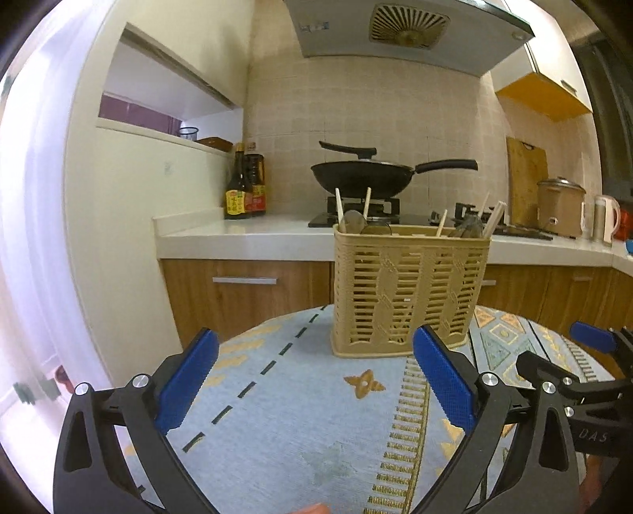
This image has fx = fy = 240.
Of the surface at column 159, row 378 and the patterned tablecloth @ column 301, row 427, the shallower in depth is the surface at column 159, row 378.
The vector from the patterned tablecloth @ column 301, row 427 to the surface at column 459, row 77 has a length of 141.3 centimetres.
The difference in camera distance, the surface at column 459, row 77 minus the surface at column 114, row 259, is 43.3 centimetres.
